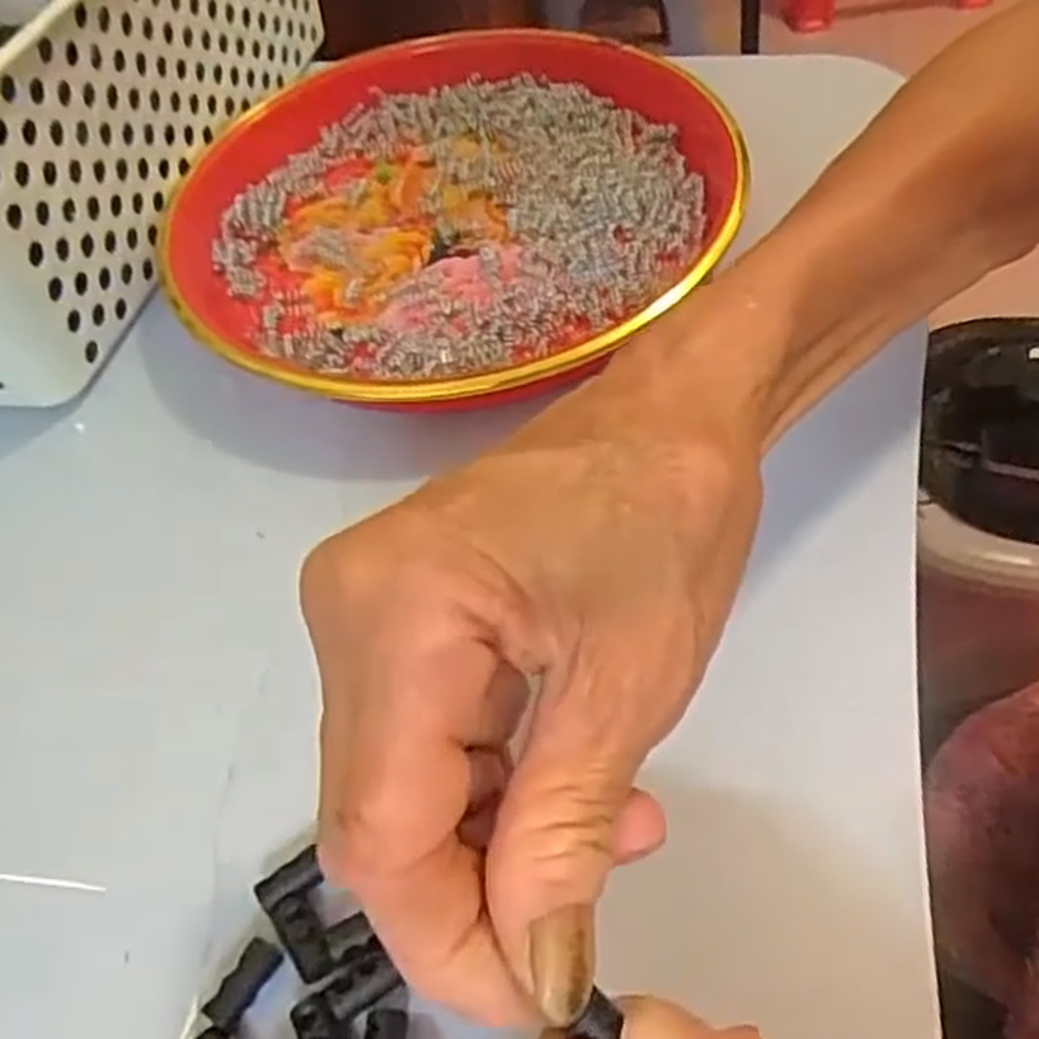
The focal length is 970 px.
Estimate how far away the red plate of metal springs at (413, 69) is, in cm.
38.3
